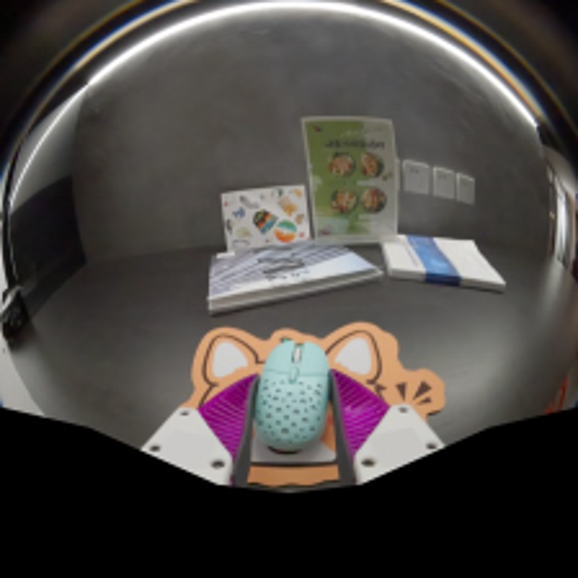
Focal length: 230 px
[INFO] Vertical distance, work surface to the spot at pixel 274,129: 30.4 centimeters.
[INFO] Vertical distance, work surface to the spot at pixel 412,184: 16.8 centimeters.
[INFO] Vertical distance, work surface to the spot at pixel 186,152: 28.4 centimeters.
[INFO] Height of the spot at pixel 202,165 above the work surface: 23.3 centimeters.
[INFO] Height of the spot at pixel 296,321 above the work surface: 0.0 centimeters.
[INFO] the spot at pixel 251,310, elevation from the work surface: 0.0 centimeters.
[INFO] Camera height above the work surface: 18.9 centimeters.
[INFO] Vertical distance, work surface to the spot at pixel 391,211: 9.7 centimeters.
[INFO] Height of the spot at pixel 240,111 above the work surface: 37.2 centimeters.
